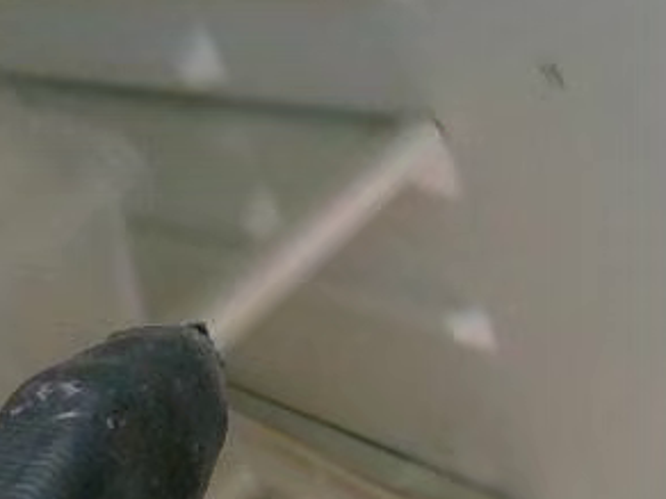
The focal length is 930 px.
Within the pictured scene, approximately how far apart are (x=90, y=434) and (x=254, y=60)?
21.9cm

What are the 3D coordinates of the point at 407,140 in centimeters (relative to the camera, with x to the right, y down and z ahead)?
(2.2, -3.1, 26.0)

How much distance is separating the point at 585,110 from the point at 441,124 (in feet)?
0.14

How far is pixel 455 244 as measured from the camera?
27.6cm

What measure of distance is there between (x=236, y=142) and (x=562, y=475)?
163 mm

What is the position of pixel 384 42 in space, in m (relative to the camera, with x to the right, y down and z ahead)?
(0.014, -0.054, 0.246)

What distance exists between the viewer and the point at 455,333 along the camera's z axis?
0.30 metres

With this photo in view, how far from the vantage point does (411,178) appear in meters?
0.27

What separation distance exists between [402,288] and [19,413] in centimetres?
23.4

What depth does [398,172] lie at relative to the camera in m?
0.27

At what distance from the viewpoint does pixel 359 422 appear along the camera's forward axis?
382mm

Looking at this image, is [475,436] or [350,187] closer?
[350,187]

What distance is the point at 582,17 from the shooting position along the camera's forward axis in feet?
0.67

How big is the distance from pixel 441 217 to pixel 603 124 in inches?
2.62

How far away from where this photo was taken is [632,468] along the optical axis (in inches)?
11.57

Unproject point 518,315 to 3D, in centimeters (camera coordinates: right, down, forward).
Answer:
(5.8, 2.1, 28.0)

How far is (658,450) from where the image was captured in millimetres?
281

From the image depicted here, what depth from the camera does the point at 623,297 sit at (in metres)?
0.25

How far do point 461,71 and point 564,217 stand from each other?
0.157ft
